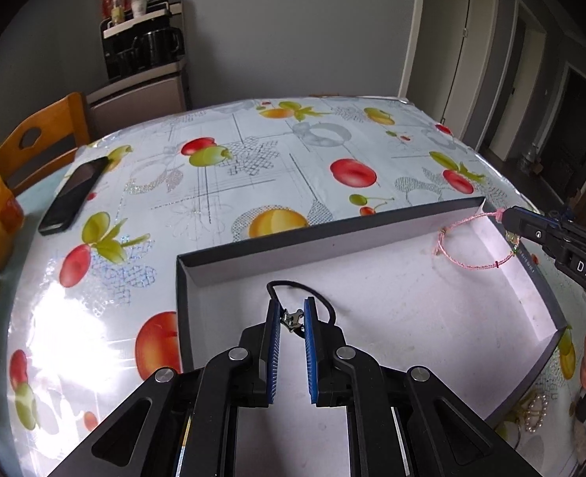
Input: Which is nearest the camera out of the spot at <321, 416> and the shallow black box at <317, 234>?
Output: The spot at <321, 416> is closer to the camera.
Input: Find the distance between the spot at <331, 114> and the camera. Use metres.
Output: The spot at <331, 114> sits about 0.397 metres away.
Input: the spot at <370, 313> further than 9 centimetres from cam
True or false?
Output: true
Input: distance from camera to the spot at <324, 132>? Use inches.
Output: 13.5 inches, roughly.
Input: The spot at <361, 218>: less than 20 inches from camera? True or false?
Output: true
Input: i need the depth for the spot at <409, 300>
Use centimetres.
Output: It's roughly 16.6 centimetres from the lens.
